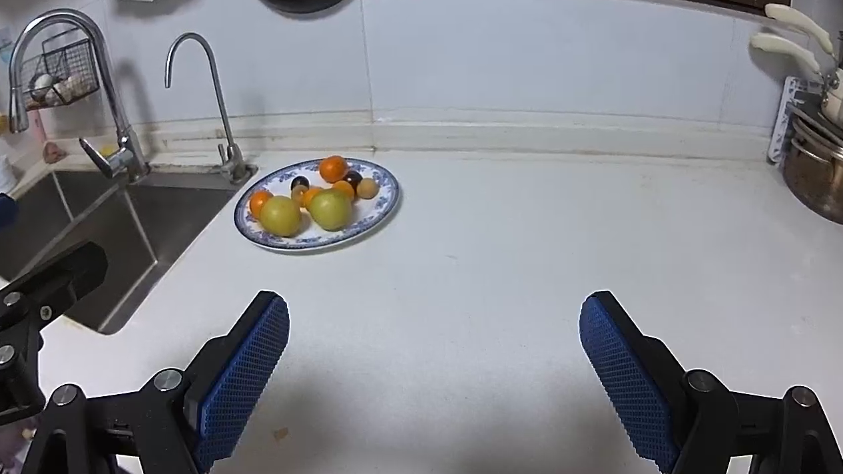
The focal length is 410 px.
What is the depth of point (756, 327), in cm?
28.7
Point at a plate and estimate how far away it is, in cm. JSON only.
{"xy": [370, 212], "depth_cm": 48.8}
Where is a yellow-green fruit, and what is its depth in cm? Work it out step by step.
Position in the image: (329, 208)
Edges: (316, 194), (346, 224)
Size in pixels = √((346 - 316)² + (224 - 194)²) = 42 px
Actual size ≈ 4.9 cm
Depth = focal length × actual size / size in pixels = 410 × 4.9 / 42 = 47.8 cm
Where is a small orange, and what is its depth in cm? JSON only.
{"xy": [333, 169], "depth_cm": 55.3}
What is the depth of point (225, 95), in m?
0.665
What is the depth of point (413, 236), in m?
0.458
